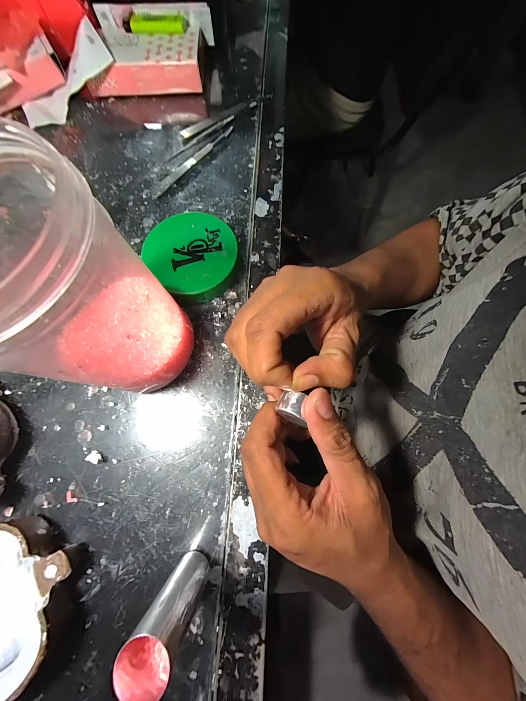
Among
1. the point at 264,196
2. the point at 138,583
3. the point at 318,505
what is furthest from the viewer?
the point at 264,196

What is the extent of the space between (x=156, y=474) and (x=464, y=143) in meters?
1.939

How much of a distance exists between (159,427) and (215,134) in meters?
0.355

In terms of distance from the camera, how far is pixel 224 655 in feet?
0.547

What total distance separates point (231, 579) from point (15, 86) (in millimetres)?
596

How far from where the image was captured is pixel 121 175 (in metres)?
0.291

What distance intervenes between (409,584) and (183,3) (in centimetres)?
63.8

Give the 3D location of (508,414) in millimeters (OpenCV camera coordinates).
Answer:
(149, 39, 147)

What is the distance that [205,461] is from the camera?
0.201m

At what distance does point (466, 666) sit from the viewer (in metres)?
0.174

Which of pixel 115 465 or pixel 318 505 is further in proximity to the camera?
pixel 115 465

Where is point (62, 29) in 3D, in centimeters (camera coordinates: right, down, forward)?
(-27.2, -43.6, 32.9)

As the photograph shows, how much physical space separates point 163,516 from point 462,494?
213mm

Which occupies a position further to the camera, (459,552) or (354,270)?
(354,270)

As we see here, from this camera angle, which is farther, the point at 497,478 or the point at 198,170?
the point at 198,170

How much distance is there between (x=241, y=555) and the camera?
183mm

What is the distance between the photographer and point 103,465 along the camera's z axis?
200 millimetres

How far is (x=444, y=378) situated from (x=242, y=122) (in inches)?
14.89

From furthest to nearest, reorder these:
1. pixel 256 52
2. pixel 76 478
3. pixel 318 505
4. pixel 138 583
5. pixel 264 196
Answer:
pixel 256 52
pixel 264 196
pixel 76 478
pixel 138 583
pixel 318 505

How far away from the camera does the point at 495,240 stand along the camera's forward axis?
0.696 feet

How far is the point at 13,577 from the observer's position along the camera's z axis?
0.522ft

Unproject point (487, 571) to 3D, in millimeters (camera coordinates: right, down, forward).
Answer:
(128, 127, 138)

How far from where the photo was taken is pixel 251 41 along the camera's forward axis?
490mm
